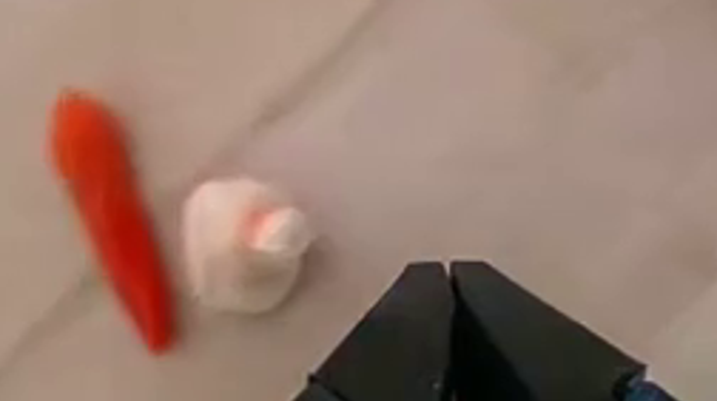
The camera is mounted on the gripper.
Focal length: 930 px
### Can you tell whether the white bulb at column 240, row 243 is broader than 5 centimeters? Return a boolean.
False

